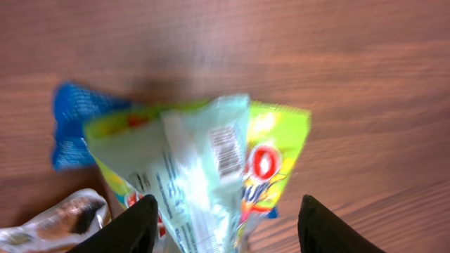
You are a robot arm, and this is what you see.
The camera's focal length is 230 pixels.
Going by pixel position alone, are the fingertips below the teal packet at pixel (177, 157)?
Yes.
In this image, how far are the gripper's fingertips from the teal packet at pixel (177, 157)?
Roughly 34 millimeters.
